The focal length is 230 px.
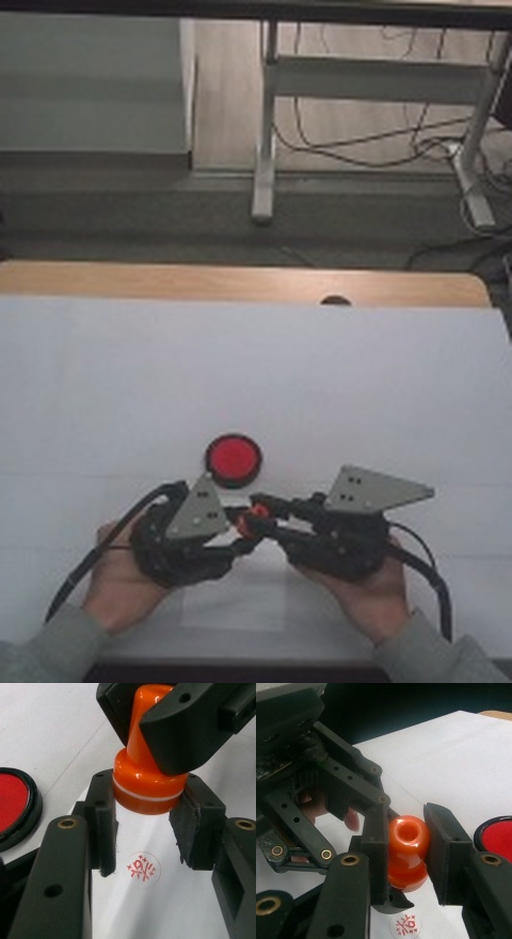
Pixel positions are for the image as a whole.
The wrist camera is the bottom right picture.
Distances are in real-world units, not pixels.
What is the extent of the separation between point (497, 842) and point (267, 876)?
0.725 ft

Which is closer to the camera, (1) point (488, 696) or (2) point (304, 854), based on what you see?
(2) point (304, 854)

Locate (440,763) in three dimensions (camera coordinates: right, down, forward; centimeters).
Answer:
(8.8, -7.5, 36.5)

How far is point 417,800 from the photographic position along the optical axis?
0.968 feet

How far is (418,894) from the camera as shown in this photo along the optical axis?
18.6 centimetres

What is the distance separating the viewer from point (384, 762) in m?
0.40

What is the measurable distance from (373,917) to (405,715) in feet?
2.17

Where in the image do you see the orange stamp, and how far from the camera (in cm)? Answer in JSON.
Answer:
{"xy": [408, 852], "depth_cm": 8.6}

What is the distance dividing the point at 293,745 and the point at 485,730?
16.28 inches

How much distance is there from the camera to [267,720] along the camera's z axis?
91mm

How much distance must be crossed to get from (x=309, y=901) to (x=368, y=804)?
82 millimetres

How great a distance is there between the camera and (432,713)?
0.78 meters

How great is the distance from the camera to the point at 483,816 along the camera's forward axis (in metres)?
0.25

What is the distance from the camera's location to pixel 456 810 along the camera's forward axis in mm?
264

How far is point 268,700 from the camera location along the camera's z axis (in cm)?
9.2

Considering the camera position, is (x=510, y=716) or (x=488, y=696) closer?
(x=510, y=716)

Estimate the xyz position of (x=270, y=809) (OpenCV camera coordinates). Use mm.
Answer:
(-57, -1, 117)

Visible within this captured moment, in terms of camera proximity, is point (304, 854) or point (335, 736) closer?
point (304, 854)
